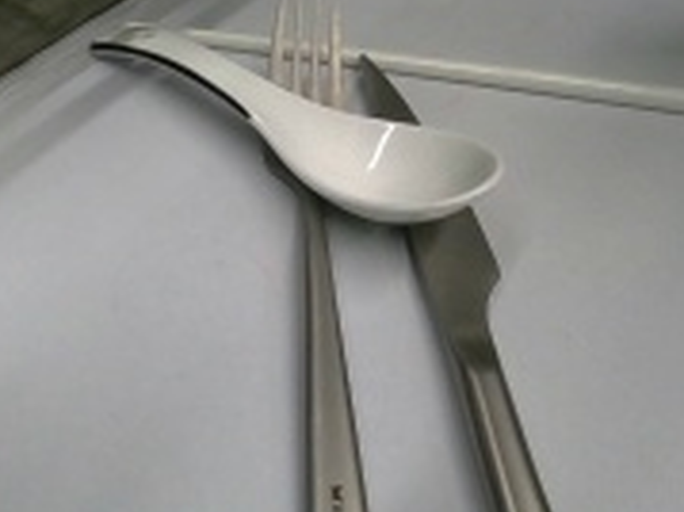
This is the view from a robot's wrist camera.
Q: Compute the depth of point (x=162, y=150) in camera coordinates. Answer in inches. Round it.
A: Roughly 9 in from the viewpoint.
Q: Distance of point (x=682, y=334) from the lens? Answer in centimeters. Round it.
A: The camera is 22 cm from point (x=682, y=334).
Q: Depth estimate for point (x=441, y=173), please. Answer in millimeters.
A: It's about 227 mm away.
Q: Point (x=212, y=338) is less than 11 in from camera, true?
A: yes
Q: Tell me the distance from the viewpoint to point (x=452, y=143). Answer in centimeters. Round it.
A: That's 23 cm.
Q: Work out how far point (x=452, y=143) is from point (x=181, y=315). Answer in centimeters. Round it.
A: 9 cm or so.
